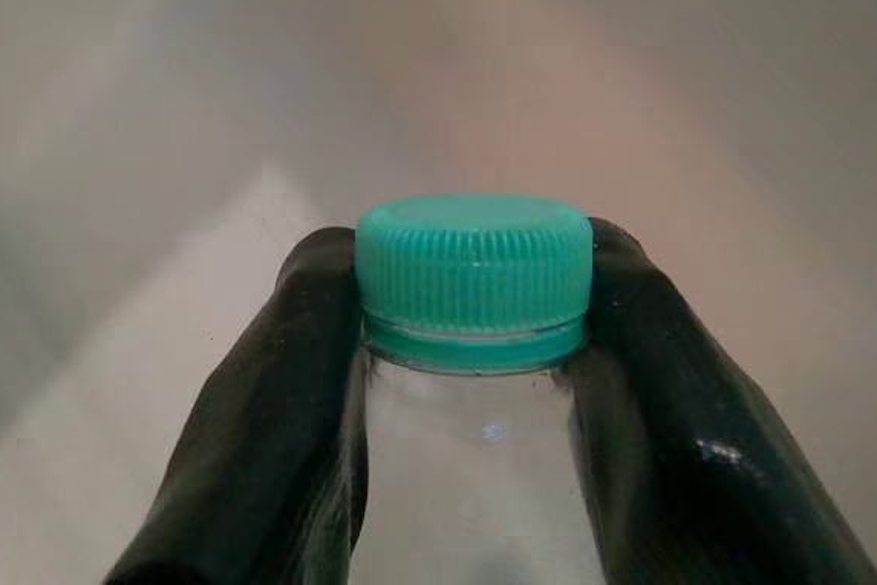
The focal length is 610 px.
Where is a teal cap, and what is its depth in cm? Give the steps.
Location: (475, 282)
Opposite edges: (358, 284), (590, 284)
Apparent size = 590 - 358 = 232 px
True size: about 2.8 cm
Depth = focal length * true size / apparent size = 610 * 2.8 / 232 = 7.4 cm
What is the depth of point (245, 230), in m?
0.19
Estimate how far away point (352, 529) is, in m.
0.07
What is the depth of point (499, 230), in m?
0.07
